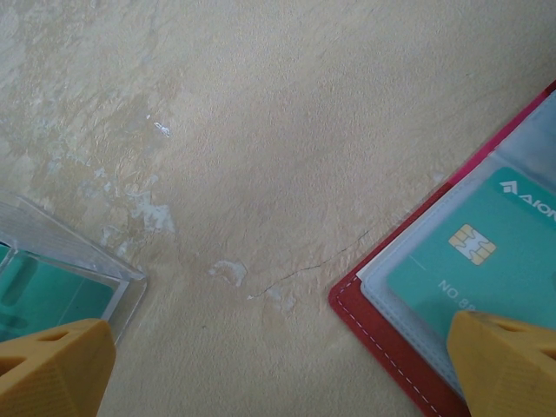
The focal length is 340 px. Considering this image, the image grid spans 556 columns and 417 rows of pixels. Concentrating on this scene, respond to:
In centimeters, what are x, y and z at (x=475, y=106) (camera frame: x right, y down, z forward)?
(7.3, -3.6, 12.2)

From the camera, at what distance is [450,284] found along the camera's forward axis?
100mm

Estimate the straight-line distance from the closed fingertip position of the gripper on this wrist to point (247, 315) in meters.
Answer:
0.031

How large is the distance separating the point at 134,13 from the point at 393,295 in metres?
0.203

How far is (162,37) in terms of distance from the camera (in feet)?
0.593

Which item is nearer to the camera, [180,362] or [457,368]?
[457,368]

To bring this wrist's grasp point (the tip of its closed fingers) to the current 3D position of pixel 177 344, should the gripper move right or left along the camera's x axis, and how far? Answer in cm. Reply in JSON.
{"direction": "left", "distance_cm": 3.7}

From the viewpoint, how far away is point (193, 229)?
140mm

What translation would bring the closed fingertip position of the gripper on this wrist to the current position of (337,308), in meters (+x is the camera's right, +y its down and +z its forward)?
(0.020, 0.000, 0.018)

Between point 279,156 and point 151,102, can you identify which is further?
point 151,102

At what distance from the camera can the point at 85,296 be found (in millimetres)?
125

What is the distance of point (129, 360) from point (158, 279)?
0.032 meters

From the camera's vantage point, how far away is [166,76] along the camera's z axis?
0.171 m

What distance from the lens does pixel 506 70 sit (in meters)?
0.123

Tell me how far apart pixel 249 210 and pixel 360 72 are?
73mm

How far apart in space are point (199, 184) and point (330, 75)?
0.073 meters

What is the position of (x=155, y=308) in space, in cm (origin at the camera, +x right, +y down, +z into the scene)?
(-4.7, 4.1, 13.4)

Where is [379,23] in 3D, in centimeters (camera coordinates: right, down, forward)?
(4.5, -7.9, 14.5)

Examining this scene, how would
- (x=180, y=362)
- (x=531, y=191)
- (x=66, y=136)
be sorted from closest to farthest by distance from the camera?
1. (x=531, y=191)
2. (x=180, y=362)
3. (x=66, y=136)

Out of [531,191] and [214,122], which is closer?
[531,191]

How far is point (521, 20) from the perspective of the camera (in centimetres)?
12.7

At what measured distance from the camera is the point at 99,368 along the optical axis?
0.291ft

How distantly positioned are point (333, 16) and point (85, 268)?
14.9 cm

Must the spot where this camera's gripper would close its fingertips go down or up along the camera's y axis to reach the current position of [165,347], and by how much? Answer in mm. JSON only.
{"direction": "down", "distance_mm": 19}

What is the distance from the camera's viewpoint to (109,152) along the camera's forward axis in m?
0.166

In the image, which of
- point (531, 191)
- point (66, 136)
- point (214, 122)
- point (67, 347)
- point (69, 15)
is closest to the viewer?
point (67, 347)
